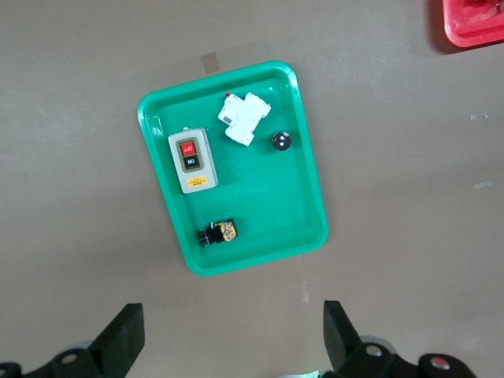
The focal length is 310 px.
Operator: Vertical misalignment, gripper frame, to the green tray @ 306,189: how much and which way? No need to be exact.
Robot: up by 3 centimetres
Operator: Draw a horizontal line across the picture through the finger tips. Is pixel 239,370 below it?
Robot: yes
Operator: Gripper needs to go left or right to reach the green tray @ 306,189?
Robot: right
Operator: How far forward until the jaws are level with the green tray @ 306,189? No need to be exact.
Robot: 39 centimetres
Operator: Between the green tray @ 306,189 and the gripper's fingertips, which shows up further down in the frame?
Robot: the gripper's fingertips
